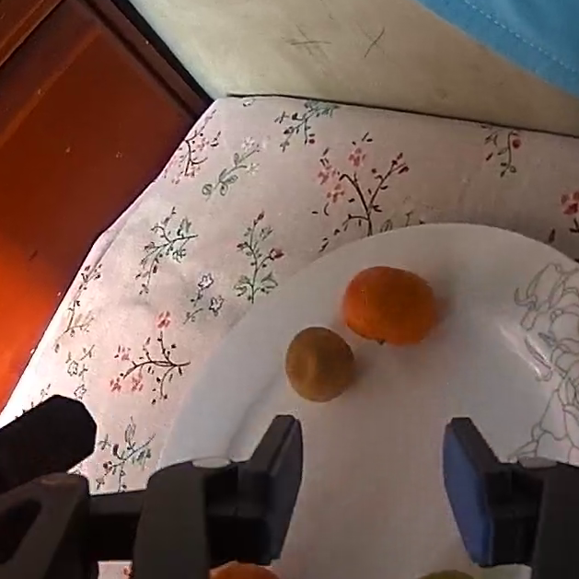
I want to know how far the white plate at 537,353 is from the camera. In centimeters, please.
Looks like 22.0 centimeters.

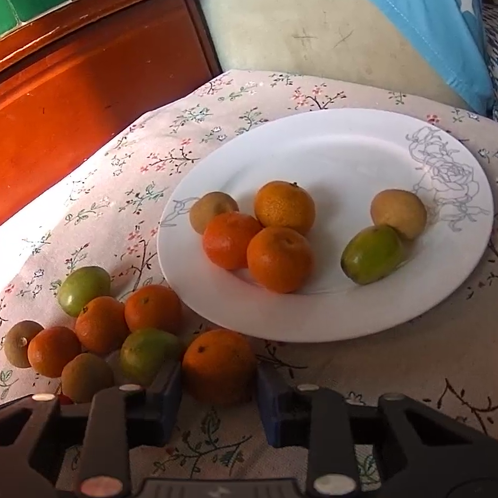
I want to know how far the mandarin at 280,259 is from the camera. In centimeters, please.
Looks like 18.0 centimeters.

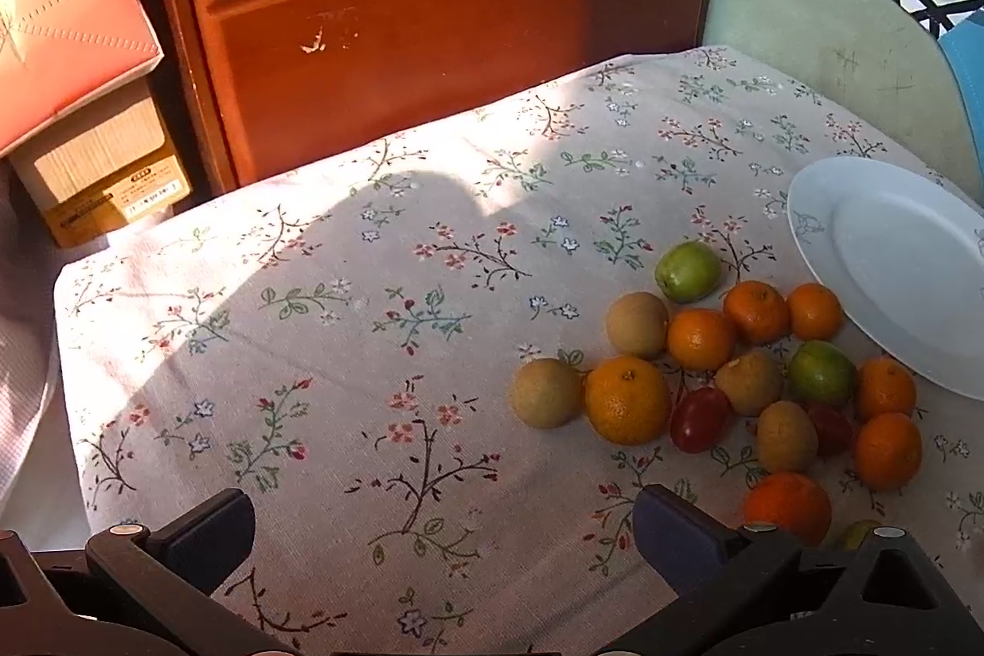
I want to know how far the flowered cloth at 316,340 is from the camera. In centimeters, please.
Looks like 26.1 centimeters.

